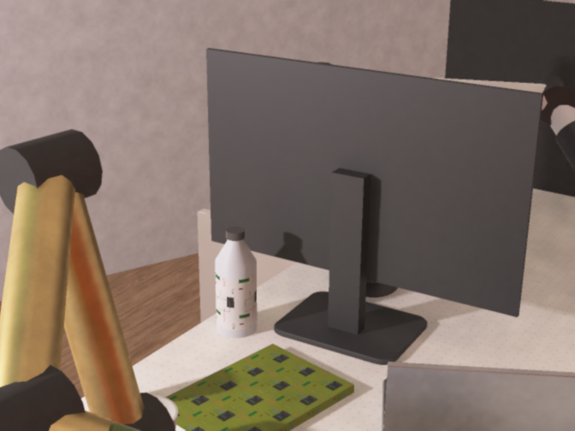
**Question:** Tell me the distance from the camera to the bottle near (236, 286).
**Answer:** 1.52 m

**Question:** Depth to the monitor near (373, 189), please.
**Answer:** 1.47 m

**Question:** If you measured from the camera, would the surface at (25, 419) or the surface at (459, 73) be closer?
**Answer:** The surface at (25, 419)

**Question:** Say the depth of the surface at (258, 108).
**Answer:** 1.53 m

